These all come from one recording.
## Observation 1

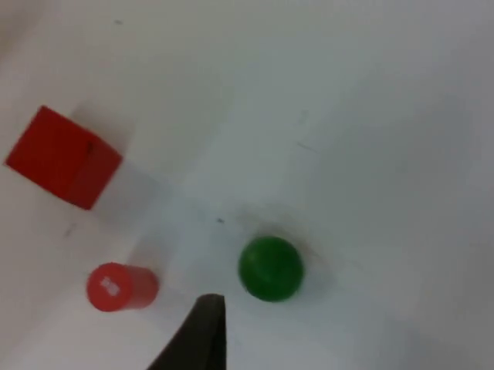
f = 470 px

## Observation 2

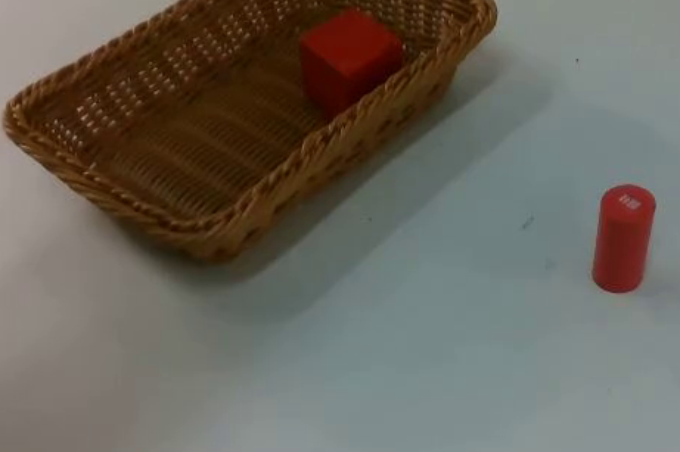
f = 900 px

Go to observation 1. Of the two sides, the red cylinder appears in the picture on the left.
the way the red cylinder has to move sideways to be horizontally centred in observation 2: left.
